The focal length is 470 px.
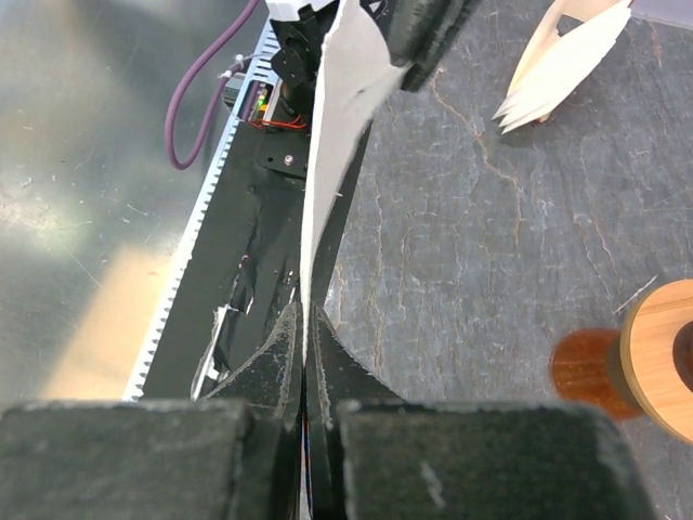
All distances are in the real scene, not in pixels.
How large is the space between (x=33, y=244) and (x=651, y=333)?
0.554m

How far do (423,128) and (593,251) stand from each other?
0.748 feet

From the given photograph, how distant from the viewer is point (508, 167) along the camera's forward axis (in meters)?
0.540

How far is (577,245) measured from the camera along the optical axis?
0.519m

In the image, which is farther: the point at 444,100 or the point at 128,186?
the point at 444,100

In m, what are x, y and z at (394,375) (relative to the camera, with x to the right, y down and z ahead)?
(0.046, 0.112, 0.458)

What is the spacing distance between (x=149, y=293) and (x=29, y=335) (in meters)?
0.121

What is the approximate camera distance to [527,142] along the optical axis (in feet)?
1.813

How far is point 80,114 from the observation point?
0.504 meters

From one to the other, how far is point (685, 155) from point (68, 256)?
69.6 centimetres

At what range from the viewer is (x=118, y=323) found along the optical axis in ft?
1.450

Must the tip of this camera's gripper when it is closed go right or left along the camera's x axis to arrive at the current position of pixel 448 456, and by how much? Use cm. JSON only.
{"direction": "right", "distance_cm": 2.0}

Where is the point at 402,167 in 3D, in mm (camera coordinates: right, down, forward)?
(61, -103, 527)

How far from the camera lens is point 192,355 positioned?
0.439 meters

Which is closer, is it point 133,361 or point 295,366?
point 295,366

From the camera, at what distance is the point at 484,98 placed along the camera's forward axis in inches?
22.26

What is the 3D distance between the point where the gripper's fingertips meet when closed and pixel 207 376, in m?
0.324

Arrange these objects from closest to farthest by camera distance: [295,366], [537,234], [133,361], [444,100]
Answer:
1. [295,366]
2. [133,361]
3. [537,234]
4. [444,100]

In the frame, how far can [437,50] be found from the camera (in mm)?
112

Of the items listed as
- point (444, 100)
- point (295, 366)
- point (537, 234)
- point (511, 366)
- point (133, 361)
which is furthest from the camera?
point (444, 100)

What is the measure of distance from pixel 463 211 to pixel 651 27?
0.373 meters

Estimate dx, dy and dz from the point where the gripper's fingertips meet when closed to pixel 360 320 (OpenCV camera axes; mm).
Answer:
(26, 42, 322)

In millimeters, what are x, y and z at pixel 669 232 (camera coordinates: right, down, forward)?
(353, -30, 535)

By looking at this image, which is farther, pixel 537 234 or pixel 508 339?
pixel 537 234

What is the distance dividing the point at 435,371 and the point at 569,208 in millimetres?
238

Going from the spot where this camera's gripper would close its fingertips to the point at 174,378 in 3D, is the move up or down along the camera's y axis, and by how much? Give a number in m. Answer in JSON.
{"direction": "down", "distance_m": 0.095}

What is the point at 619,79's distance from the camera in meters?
0.593
